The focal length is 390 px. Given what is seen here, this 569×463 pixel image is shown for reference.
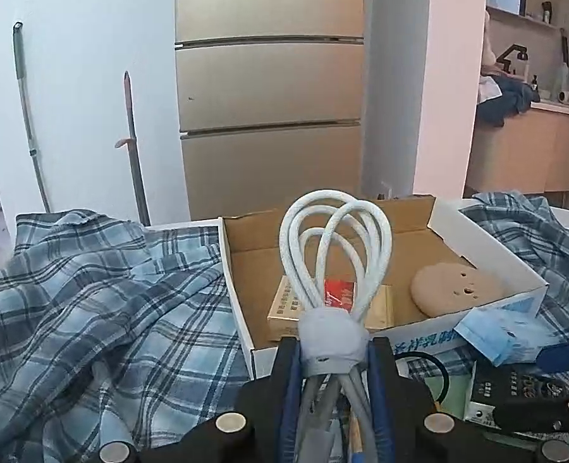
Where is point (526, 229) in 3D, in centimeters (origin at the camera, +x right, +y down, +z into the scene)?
(25.6, -0.4, 35.6)

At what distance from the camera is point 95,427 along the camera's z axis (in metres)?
0.19

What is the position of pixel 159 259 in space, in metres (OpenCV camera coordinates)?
(-0.127, 0.027, 0.377)

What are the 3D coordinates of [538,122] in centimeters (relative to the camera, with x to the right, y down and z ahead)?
(100.7, -45.7, 127.7)

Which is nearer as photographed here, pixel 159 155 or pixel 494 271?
pixel 494 271

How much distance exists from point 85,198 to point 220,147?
0.83m

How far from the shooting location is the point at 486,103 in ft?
4.06

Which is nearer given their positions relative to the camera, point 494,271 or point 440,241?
point 494,271

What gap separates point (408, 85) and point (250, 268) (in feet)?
3.81

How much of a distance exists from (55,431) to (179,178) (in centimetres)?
146.9

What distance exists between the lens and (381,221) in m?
0.13

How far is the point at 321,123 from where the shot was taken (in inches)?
42.72

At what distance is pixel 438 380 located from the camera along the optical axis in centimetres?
22.8

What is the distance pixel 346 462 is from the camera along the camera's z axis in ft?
0.58

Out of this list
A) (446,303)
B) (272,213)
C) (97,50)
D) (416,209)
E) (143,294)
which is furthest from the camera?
(97,50)

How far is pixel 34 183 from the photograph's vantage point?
1.42 meters

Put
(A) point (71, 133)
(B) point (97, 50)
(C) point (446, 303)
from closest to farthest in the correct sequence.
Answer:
(C) point (446, 303), (B) point (97, 50), (A) point (71, 133)

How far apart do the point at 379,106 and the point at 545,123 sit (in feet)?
2.32

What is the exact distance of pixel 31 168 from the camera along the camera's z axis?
1.39 metres

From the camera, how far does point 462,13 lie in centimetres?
106.6

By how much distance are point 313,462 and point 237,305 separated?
150 millimetres

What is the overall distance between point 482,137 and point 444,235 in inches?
46.37

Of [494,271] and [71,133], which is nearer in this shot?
[494,271]
